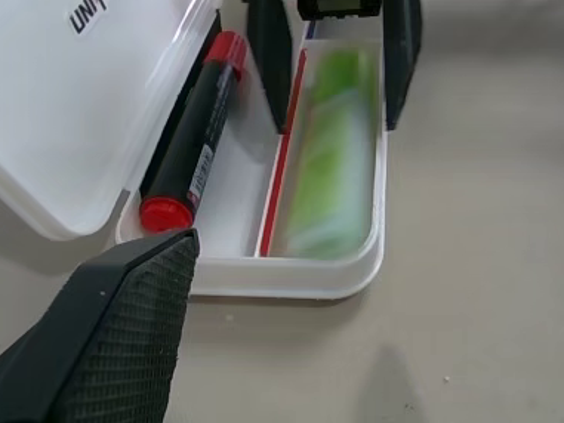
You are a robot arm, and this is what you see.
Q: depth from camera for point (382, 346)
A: The camera is separated from point (382, 346) by 164 mm.
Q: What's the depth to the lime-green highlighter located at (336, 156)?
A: In this image, the depth of the lime-green highlighter located at (336, 156) is roughly 213 mm.
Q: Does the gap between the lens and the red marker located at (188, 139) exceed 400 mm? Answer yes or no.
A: No
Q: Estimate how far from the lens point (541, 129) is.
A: Seen from the camera, point (541, 129) lies at a depth of 224 mm.
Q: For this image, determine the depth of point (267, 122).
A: In this image, the depth of point (267, 122) is roughly 246 mm.
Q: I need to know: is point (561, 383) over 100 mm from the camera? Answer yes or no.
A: Yes
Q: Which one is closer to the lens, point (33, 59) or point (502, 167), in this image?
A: Of point (33, 59) and point (502, 167), nearest the camera position is point (33, 59).
